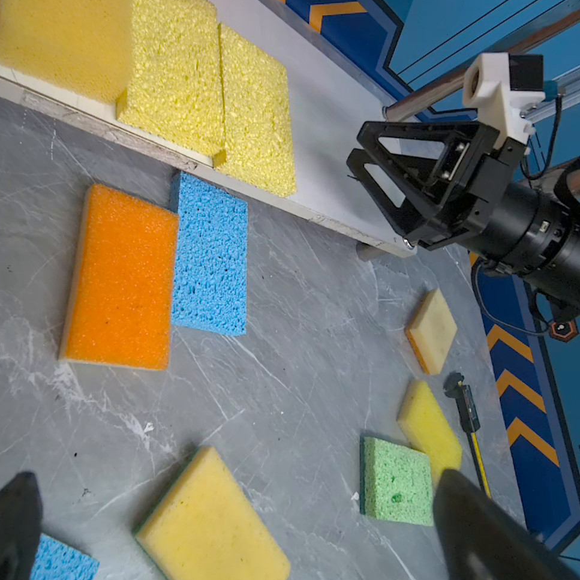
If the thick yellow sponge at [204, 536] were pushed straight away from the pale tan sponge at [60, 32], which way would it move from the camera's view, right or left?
right
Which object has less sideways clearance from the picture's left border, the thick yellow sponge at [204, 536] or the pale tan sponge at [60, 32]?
the pale tan sponge
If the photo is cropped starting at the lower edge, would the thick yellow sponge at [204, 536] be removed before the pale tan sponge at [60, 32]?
yes
